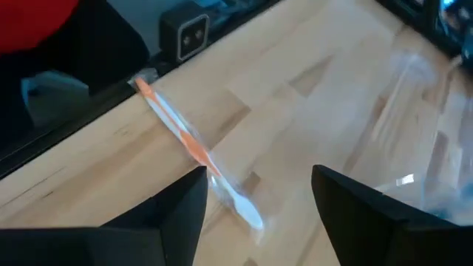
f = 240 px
From the tips of the fingers, how far is it to the orange-striped handle at (196,155)? (Unit: cm) Number only.
12.6
